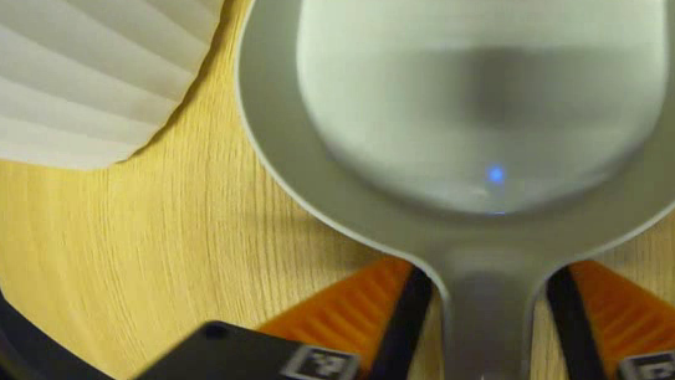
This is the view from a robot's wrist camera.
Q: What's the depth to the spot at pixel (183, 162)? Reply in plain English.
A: Its depth is about 7.5 in.
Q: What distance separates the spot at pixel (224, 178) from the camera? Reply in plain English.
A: Estimated at 7.2 in.
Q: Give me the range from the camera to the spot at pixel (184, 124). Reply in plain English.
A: Roughly 7.5 in from the viewpoint.
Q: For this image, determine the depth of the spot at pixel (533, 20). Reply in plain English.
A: Roughly 4.5 in.
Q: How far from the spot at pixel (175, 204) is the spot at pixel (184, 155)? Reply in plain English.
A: They're about 1.1 in apart.
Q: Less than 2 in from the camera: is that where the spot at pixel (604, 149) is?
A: no
